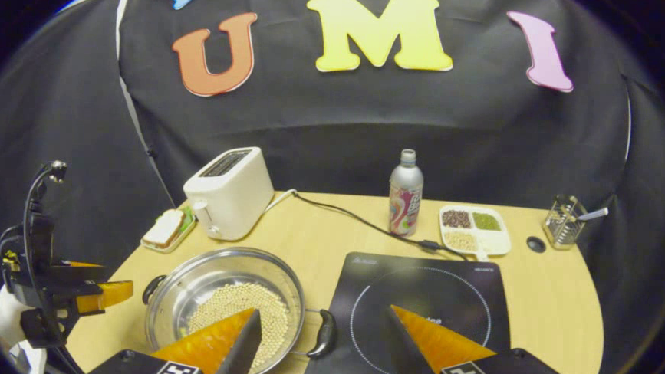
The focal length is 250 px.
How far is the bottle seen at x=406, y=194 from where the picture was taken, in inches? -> around 18.0 in
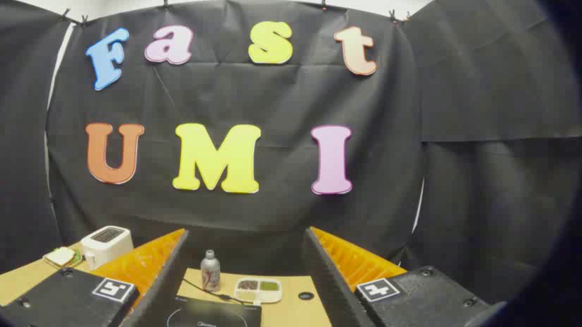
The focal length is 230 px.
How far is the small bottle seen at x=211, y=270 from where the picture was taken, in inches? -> around 25.1 in
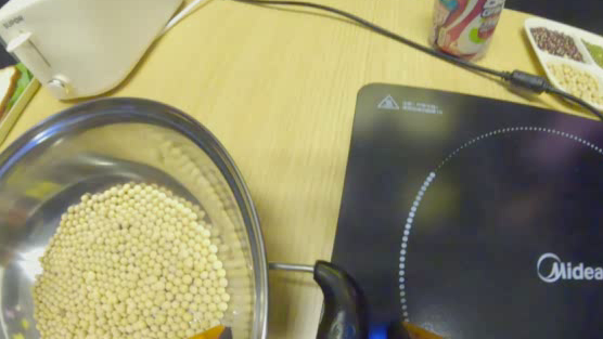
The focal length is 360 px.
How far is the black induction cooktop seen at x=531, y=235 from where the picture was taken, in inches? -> around 6.6 in
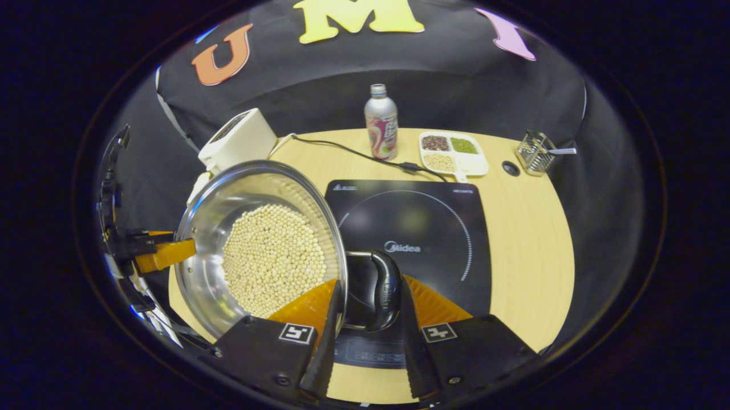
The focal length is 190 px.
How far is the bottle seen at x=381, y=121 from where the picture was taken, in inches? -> around 12.5 in
